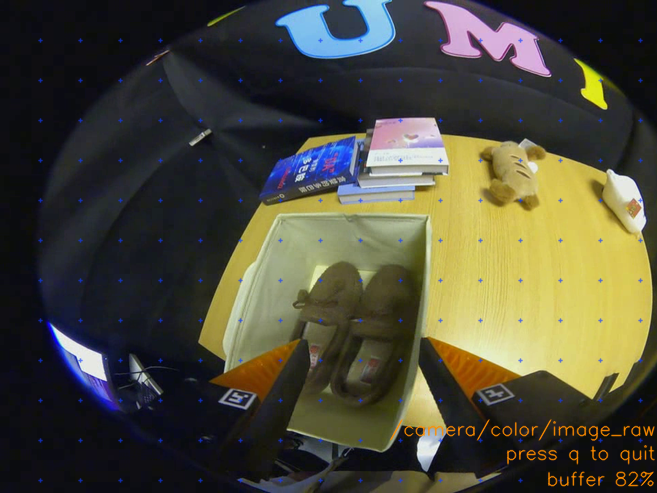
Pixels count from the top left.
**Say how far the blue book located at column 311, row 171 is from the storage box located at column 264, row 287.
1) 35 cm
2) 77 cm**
1)

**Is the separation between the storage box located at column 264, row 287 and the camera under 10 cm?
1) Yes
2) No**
2)

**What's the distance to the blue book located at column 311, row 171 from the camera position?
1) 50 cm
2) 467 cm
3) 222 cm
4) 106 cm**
1)

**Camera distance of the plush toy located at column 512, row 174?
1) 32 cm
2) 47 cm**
1)

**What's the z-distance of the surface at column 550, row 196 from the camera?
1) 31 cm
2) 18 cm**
1)

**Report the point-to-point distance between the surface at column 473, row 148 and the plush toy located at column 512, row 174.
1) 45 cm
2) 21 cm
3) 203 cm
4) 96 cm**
2)

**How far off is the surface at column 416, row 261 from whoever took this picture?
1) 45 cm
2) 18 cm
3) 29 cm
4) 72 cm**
3)

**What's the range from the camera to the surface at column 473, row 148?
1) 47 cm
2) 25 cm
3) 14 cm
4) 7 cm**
1)

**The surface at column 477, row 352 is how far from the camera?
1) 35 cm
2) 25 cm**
2)

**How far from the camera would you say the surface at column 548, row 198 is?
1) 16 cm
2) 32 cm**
2)

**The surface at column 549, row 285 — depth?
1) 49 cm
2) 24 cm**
2)

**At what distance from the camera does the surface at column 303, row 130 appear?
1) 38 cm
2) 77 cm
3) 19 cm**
2)

